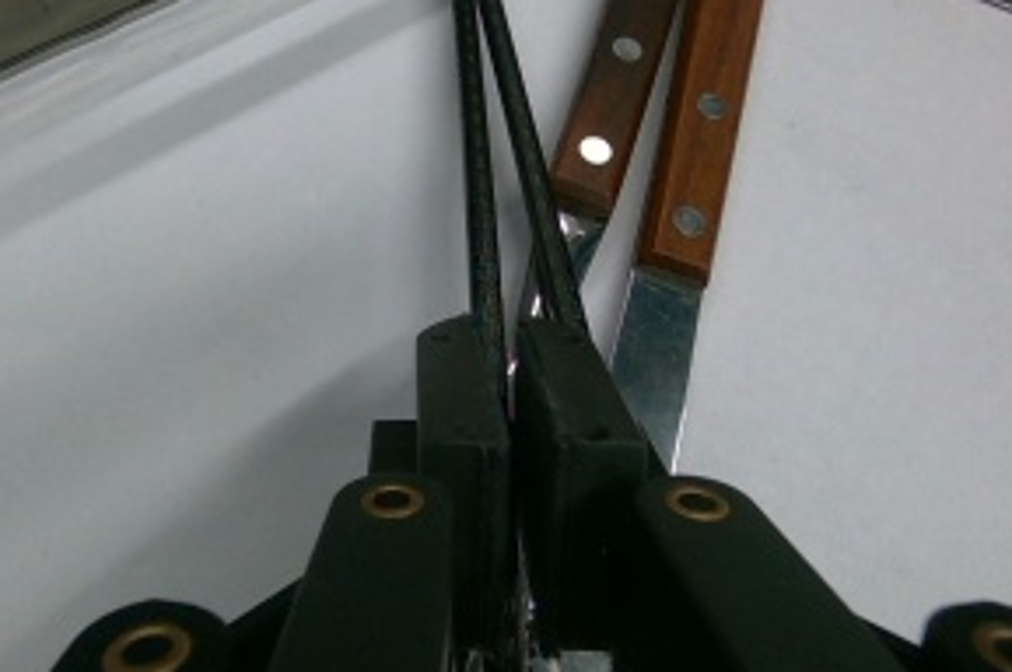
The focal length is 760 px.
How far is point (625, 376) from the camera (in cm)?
12.6
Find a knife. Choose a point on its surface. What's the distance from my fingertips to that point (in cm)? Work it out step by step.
Where the fingertips would meet: pixel (495, 383), depth ≈ 11.4 cm
Knife: pixel (723, 22), depth ≈ 15.5 cm
Ahead = object depth - fingertip depth = 15.5 - 11.4 = 4.1 cm
Right of the fingertips ≈ 5.0 cm
Down from the fingertips ≈ -7.1 cm
Straight-line distance = √(ahead² + right² + down²) = √(4.1² + 5.0² + (-7.1)²) = 9.6 cm
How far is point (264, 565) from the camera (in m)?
0.114
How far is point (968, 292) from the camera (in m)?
0.147
